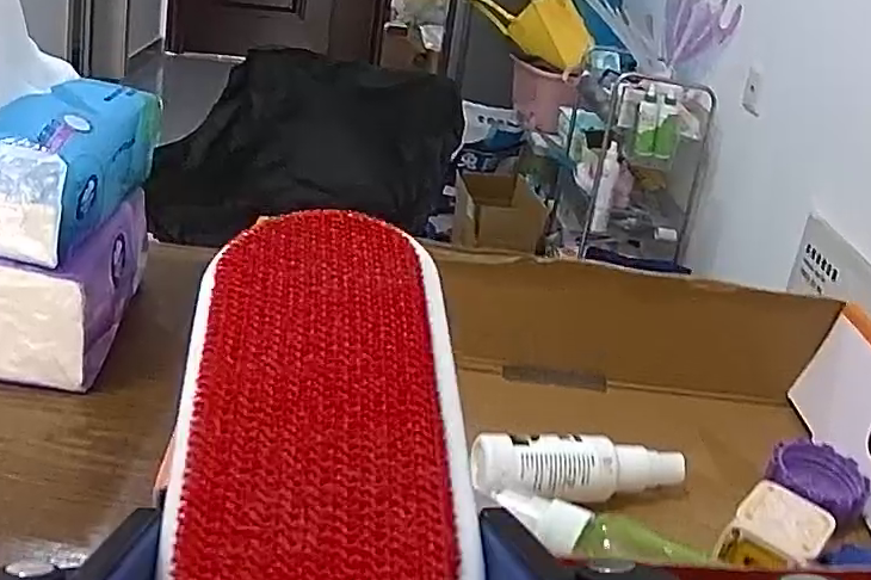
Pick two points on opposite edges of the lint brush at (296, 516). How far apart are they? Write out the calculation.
Real size ≈ 4.8 cm
Edges: (163, 534), (471, 493)
Apparent size = √((471 - 163)² + (534 - 493)²) = 311 px
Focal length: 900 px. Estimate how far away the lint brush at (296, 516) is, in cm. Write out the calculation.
Depth = focal length · real size / apparent size = 900 · 4.8 / 311 = 13.9 cm
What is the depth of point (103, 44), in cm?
374.0
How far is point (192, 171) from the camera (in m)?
1.629
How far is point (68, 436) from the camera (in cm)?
38.5
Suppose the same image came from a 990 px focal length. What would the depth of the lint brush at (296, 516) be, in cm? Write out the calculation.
Depth = focal length · real size / apparent size = 990 · 4.8 / 311 = 15.3 cm
